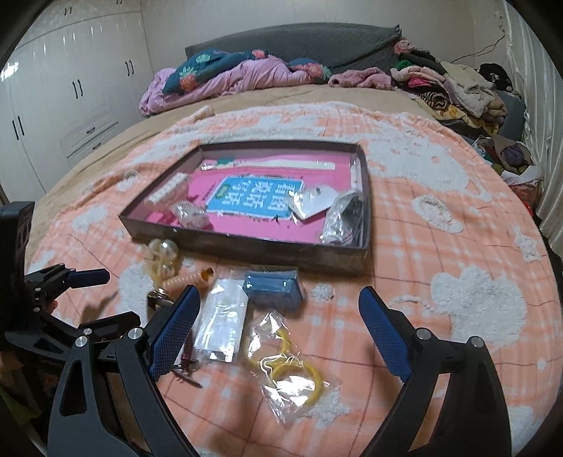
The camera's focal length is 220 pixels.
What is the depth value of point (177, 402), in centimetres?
Depth: 11.9 centimetres.
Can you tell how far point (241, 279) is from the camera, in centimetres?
The depth is 19.6 centimetres.
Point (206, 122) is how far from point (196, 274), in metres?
I get 0.662 metres.
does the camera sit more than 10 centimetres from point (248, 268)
Yes.
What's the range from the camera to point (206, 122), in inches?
26.0 inches, roughly.
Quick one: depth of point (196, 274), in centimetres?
18.4 centimetres.
